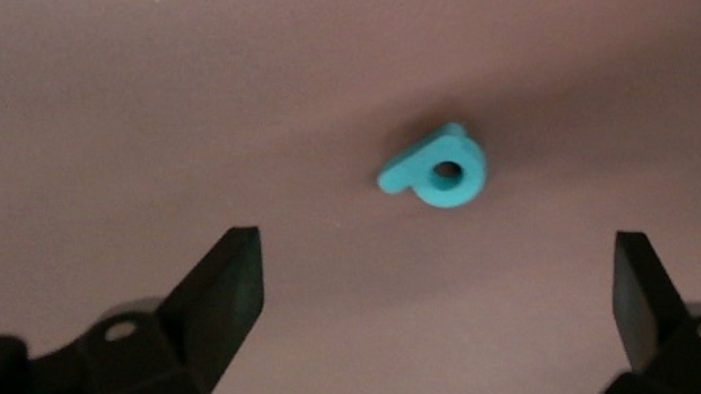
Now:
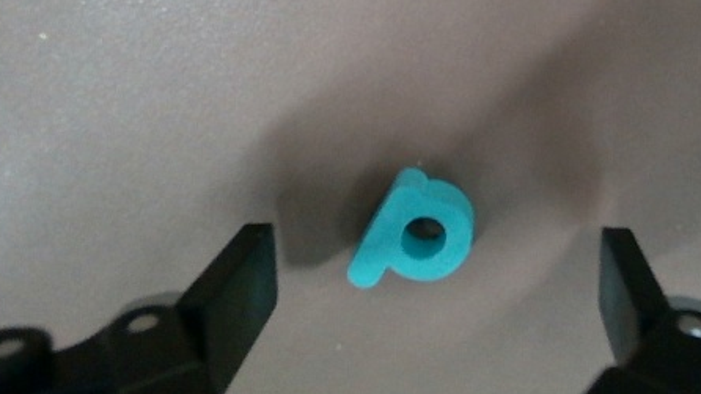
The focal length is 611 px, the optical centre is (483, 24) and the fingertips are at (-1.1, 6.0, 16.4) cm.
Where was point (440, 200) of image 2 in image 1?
[465, 152]
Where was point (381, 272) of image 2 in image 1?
[406, 195]
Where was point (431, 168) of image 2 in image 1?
[464, 127]
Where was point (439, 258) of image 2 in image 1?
[454, 192]
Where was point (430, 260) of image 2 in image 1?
[447, 192]
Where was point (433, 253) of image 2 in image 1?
[450, 187]
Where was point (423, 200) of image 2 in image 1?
[452, 150]
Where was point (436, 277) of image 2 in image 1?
[448, 205]
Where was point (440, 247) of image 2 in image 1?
[456, 184]
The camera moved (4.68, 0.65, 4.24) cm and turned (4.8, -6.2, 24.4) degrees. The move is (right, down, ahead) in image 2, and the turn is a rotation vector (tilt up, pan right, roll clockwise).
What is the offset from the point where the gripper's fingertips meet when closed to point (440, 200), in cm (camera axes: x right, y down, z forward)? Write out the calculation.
Same point in image 1: (465, 152)
Lens distortion: small
Corrected for the turn = (465, 152) rotated by (-4.8, 6.2, -24.4) degrees = (597, 188)
Shift in x = 597 − 440 = 157 px
Pixels from centre = 597 − 483 = 114 px
Depth = (focal length × move right − pixels from centre × move ahead) ÷ shift = (611 × 4.68 − 114 × 4.24) ÷ 157 = (2859.48 − 483.36) ÷ 157 = 2376.12 ÷ 157 = 15.1 cm
Right of the camera = (x − centre x) × depth ÷ focal length = (440 − 483) × 15.1 ÷ 611 = -1.1 cm
Down from the camera = (y − centre y) × depth ÷ focal length = (200 − 24) × 15.1 ÷ 611 = 4.3 cm
From the fingertips = (right, down, depth) − fingertips = (-1.1, 4.3, 15.1) − (-1.1, 6.0, 16.4) = (0.0, -1.7, -1.3) cm
Between the fingers? maybe
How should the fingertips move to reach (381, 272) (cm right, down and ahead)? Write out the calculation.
Same point in image 1: (406, 195)
Lens distortion: small
Corrected for the turn = (406, 195) rotated by (-4.8, 6.2, -24.4) degrees = (560, 253)
Shift in x = 560 − 381 = 179 px
Pixels from centre = 560 − 483 = 77 px
Depth = (focal length × move right − pixels from centre × move ahead) ÷ shift = (611 × 4.68 − 77 × 4.24) ÷ 179 = (2859.48 − 326.48) ÷ 179 = 2533 ÷ 179 = 14.2 cm
Right of the camera = (x − centre x) × depth ÷ focal length = (381 − 483) × 14.2 ÷ 611 = -2.4 cm
Down from the camera = (y − centre y) × depth ÷ focal length = (272 − 24) × 14.2 ÷ 611 = 5.8 cm
From the fingertips = (right, down, depth) − fingertips = (-2.4, 5.8, 14.2) − (-1.1, 6.0, 16.4) = (-1.3, -0.2, -2.2) cm
Between the fingers? yes
